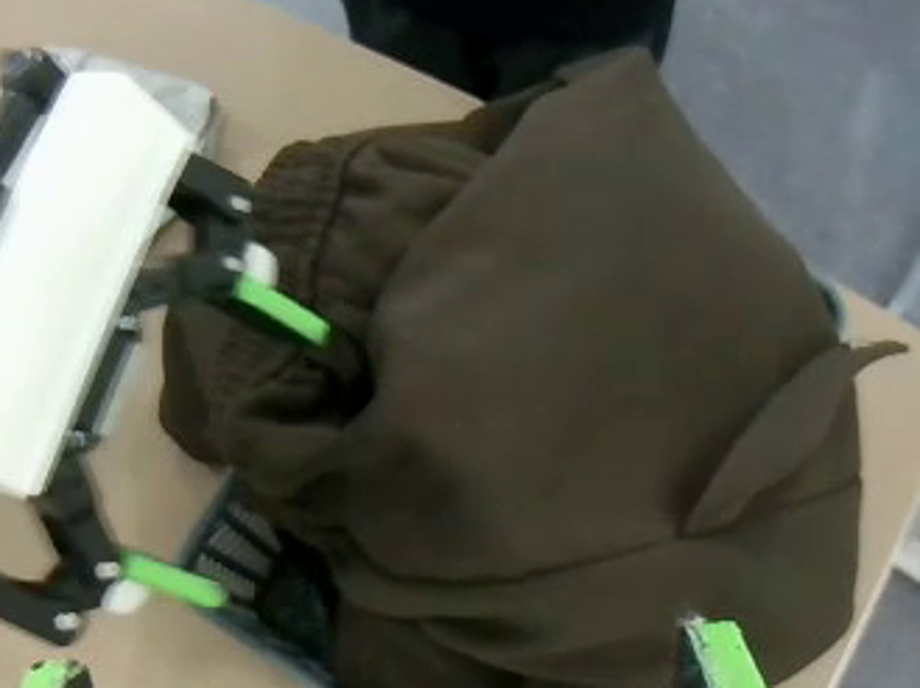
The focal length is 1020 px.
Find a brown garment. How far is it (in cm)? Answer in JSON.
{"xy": [566, 437], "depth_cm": 36.2}
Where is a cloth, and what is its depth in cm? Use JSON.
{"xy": [443, 46], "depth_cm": 86.0}
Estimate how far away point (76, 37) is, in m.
0.72
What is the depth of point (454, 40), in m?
0.85
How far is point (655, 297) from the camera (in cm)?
37.5
